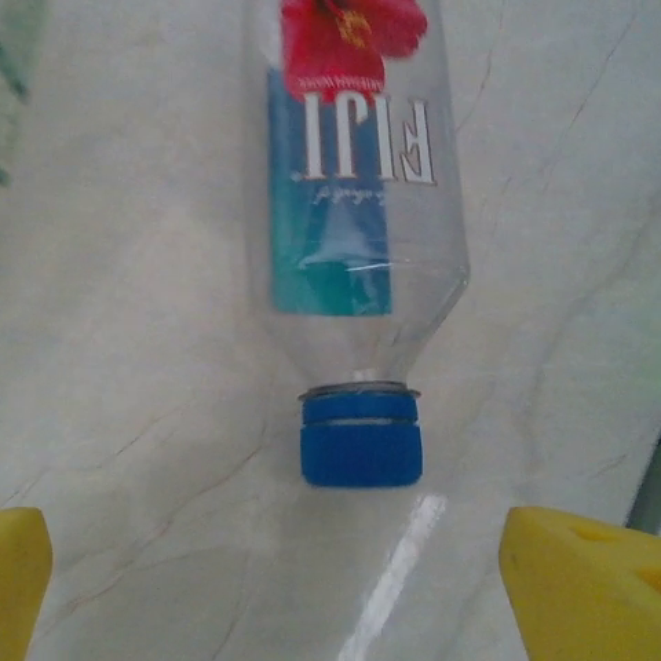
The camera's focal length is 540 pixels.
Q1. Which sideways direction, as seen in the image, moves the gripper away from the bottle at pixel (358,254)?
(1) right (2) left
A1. 2

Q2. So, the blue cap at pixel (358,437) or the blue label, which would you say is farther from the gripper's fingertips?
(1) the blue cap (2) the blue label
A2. 2

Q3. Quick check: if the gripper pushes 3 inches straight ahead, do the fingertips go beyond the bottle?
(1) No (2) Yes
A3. 2

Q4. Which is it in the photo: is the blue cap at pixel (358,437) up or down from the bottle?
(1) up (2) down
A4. 2

